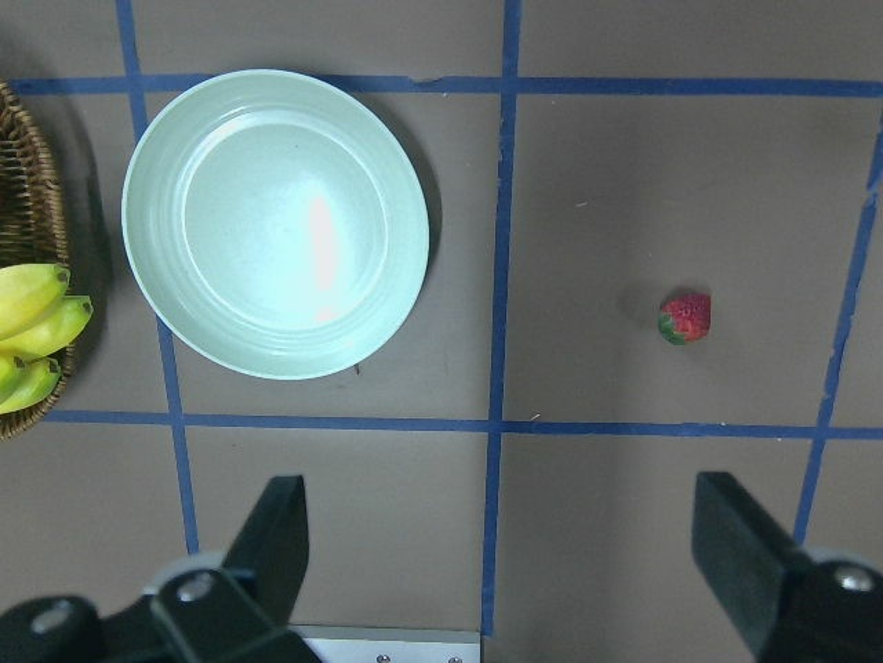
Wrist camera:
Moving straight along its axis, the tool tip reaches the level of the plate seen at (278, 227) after 28.1 centimeters.
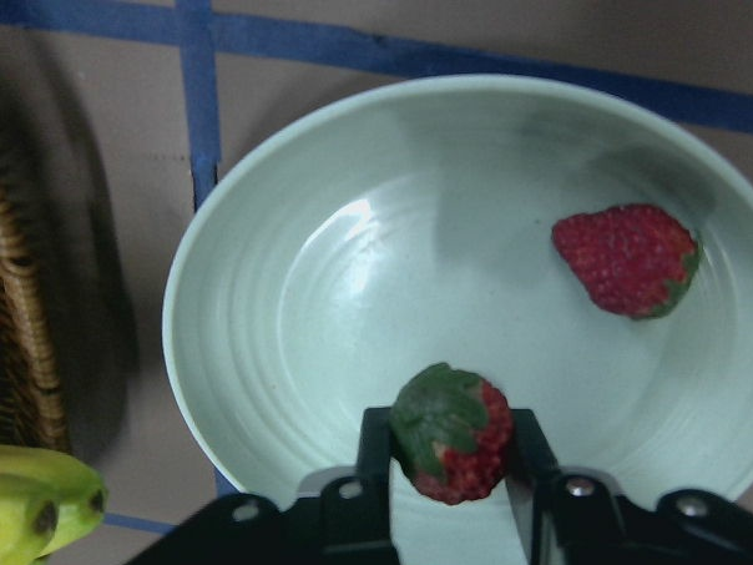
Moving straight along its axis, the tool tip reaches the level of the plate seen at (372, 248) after 3.0 centimeters.
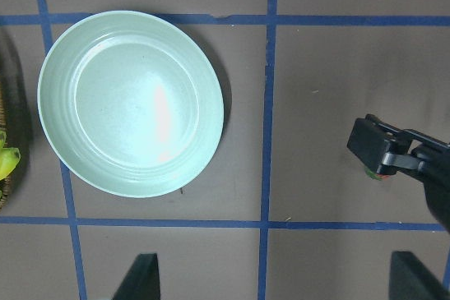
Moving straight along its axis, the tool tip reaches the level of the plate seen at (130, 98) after 27.5 centimeters.
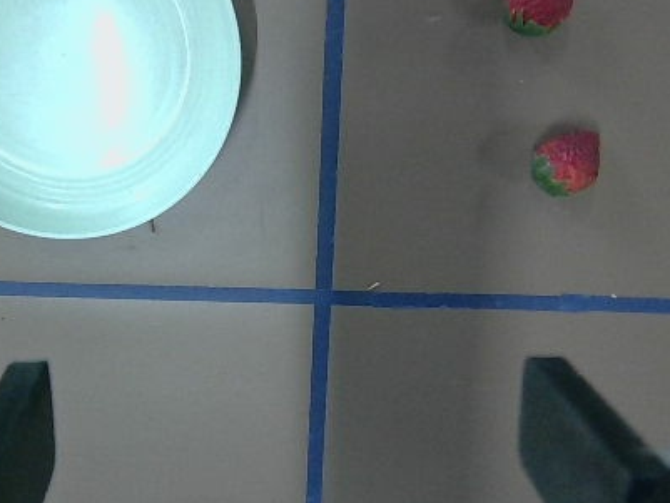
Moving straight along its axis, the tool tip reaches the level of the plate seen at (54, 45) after 27.5 centimeters.
